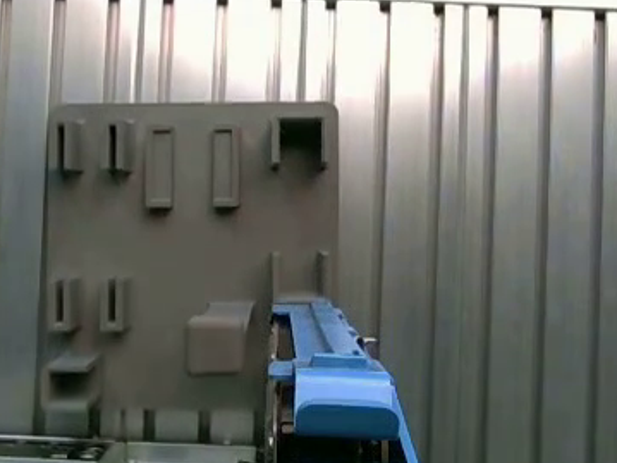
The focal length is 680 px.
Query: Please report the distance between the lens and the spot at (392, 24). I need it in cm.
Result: Roughly 49.4 cm.
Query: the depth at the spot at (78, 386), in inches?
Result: I'd estimate 18.1 in.
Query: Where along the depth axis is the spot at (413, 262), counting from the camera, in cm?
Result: The depth is 49.5 cm.
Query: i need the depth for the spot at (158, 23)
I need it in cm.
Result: It's roughly 48.8 cm from the lens.
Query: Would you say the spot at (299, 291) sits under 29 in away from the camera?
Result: yep
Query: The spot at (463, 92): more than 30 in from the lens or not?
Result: nope
